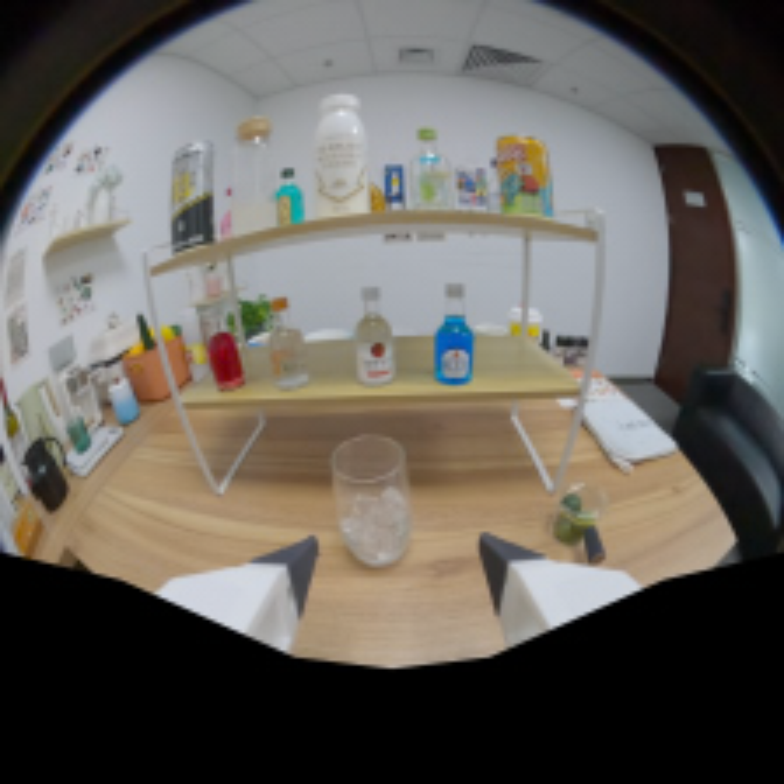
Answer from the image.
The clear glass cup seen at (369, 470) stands 5.3 inches high.
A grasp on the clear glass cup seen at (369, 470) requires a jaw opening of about 2.2 inches.
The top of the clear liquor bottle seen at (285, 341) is 10.0 inches above the table.
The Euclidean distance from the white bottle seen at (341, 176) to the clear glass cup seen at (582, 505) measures 16.7 inches.
